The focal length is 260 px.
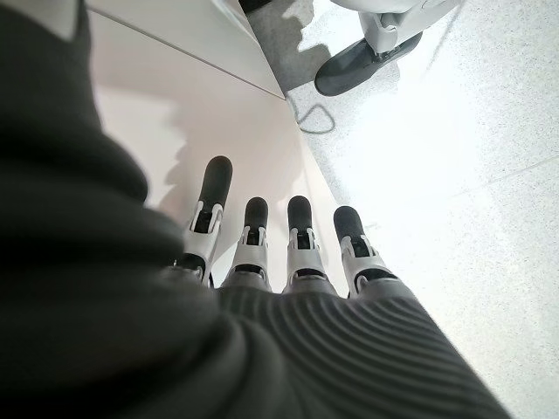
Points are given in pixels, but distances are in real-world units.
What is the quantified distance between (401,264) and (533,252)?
221 millimetres

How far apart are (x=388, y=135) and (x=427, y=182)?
0.117 m

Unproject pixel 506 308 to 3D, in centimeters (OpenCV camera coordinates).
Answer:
(49.2, 19.4, 50.8)

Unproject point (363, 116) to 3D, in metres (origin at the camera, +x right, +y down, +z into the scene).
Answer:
(0.202, -0.179, 0.495)

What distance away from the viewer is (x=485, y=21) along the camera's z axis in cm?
40.4

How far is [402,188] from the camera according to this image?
1.677 feet

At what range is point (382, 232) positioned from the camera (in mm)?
544

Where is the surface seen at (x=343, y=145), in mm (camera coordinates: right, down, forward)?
(172, -131, 519)

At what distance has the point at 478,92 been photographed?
0.434 meters

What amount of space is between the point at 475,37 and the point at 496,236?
349mm

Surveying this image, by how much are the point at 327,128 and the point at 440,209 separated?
269 mm

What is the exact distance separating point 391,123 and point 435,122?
0.234 feet

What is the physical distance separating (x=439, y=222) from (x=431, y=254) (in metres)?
0.069

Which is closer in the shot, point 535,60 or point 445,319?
point 535,60

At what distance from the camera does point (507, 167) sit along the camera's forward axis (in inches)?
17.74

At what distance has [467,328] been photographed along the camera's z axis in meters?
0.539

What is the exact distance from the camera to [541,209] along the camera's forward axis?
1.470ft

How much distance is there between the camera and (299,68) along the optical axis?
0.502 m

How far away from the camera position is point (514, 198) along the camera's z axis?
0.459 m
